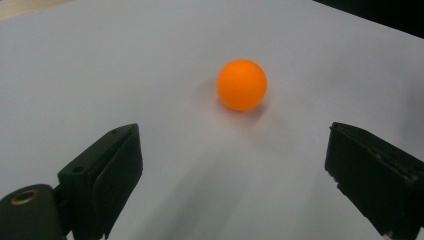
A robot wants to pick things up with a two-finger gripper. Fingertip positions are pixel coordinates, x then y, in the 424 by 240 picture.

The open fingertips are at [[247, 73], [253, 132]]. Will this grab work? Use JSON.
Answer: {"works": true}

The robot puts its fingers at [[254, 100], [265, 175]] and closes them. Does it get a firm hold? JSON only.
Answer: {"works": false, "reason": "finger_hits_object"}

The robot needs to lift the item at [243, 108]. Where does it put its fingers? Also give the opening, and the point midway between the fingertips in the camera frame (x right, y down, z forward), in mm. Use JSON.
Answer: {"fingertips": [[190, 88], [285, 107]], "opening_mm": 79, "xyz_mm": [22, -18, 178]}

